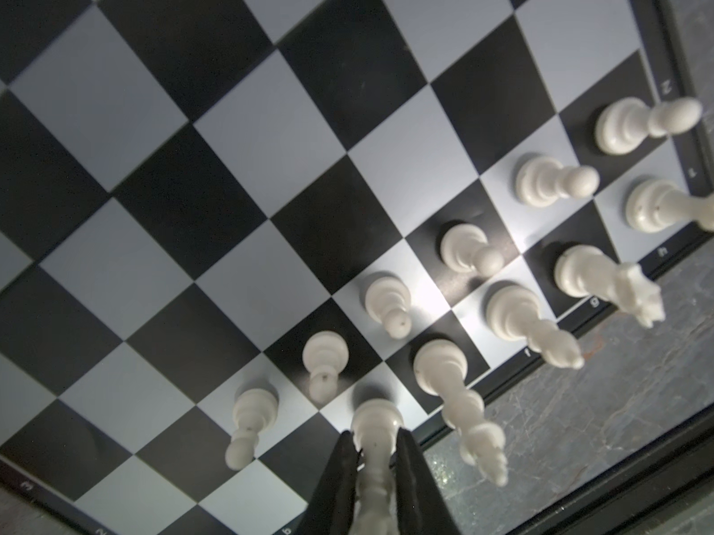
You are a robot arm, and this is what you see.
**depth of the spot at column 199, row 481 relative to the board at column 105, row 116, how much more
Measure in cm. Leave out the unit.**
3.3

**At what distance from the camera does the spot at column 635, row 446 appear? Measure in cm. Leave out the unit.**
15.6

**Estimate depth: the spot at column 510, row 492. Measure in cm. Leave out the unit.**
15.8

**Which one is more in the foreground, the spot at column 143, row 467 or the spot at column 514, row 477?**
spot at column 143, row 467

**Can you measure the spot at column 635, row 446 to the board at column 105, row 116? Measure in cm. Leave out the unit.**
27.2

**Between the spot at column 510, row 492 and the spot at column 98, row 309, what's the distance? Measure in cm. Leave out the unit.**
20.5

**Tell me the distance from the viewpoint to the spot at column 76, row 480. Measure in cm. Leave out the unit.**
11.9

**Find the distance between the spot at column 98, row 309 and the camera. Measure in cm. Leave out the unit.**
10.3

